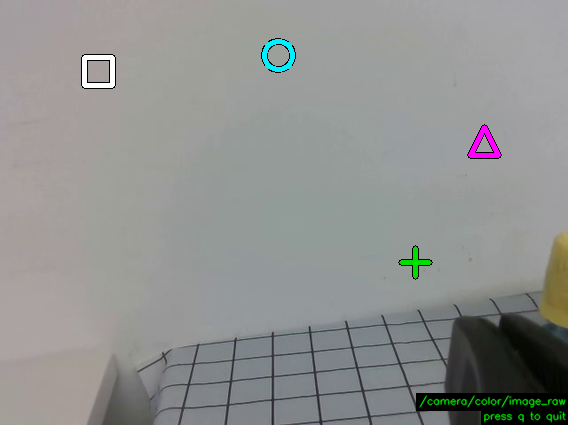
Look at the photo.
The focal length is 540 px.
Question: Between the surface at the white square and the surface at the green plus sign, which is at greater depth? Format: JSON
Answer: {"estimate": "surface at the green plus sign"}

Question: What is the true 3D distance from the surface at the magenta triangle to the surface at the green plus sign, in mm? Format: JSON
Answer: {"estimate_mm": 166}

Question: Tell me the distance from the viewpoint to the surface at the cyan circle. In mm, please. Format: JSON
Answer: {"estimate_mm": 560}

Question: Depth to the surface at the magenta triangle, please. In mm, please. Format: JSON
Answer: {"estimate_mm": 620}

